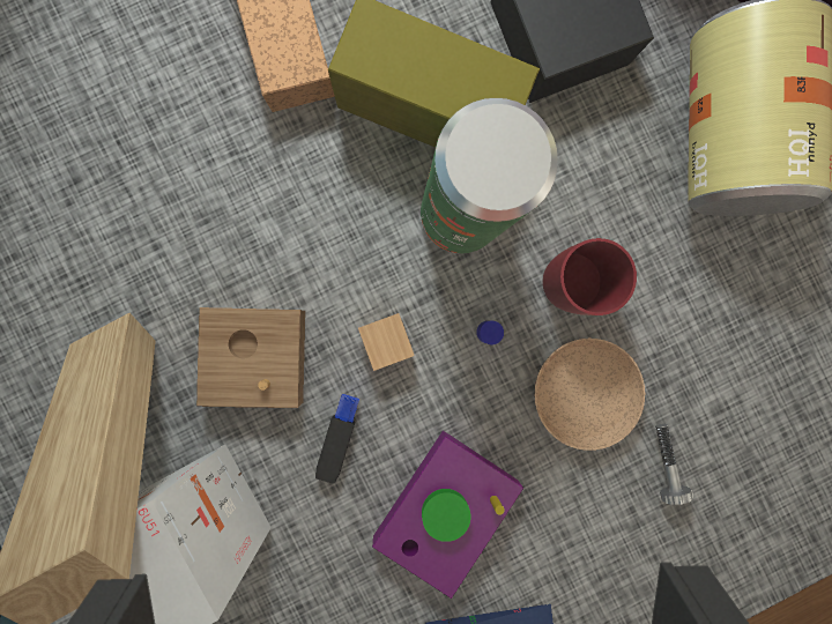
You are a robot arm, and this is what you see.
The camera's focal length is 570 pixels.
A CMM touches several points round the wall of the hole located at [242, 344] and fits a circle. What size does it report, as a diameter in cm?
1.8cm.
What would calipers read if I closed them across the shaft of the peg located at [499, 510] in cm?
0.5cm.
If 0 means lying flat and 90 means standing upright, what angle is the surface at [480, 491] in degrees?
0 deg.
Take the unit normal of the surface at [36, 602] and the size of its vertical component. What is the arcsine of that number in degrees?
55 deg.
